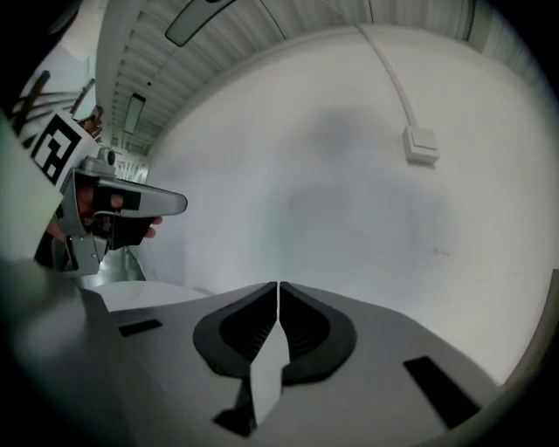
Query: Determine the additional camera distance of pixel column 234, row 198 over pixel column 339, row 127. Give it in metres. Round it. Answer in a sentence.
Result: It's 0.17 metres deeper.
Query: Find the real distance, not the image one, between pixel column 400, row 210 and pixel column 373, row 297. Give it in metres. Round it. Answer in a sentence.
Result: I'd say 0.22 metres.
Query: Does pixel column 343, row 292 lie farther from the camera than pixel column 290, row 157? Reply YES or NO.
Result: NO
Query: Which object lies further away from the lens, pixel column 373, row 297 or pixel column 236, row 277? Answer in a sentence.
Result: My answer is pixel column 236, row 277.
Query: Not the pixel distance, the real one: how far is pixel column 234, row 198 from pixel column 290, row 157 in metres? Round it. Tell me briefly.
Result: Straight line: 0.26 metres.
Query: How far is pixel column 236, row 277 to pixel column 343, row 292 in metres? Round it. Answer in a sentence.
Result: That's roughly 0.37 metres.
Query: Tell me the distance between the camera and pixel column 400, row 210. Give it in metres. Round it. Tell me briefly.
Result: Close to 0.25 metres.
